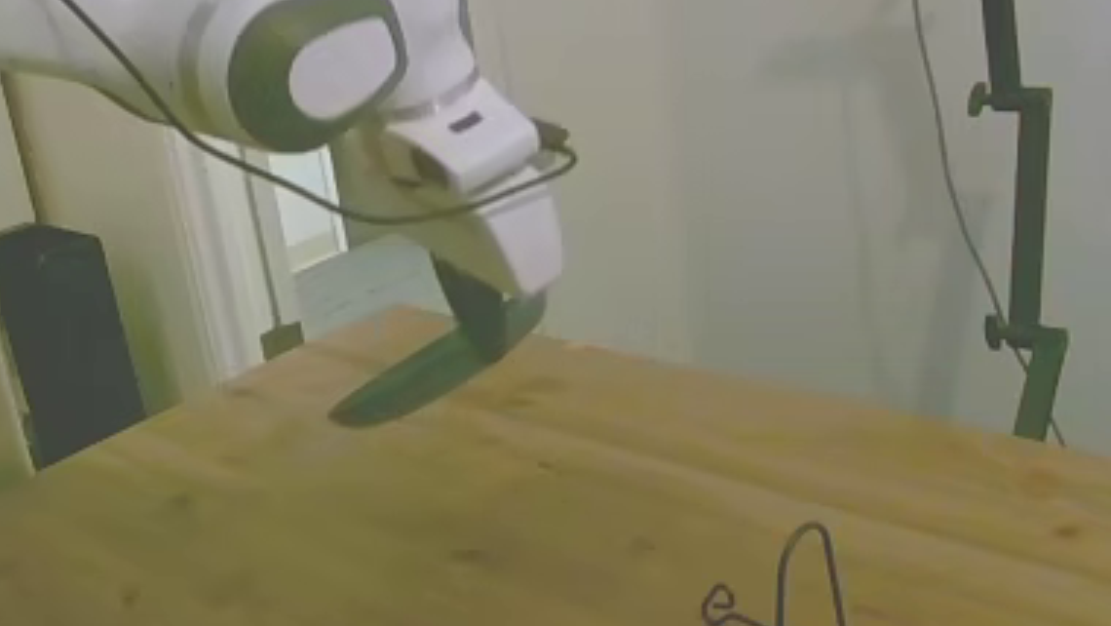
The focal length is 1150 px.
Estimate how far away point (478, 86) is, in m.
0.708
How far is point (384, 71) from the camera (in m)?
0.631
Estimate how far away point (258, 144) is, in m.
0.608
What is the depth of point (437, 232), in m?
0.749
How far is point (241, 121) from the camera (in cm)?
59.7
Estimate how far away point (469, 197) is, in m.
0.673
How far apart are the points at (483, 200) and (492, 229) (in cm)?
1.8
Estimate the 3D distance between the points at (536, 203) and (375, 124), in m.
0.108
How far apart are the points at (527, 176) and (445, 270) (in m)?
0.133
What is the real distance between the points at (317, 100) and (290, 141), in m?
0.026
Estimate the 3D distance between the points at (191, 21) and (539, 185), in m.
0.217
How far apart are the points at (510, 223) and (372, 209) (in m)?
0.180
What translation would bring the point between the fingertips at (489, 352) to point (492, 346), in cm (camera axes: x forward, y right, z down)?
-1.4, 0.3, -0.6
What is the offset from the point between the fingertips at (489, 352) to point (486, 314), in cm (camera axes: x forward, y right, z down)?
-3.2, 0.0, -3.1
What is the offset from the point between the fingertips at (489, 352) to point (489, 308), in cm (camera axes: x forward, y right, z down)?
-3.3, 0.2, -3.5
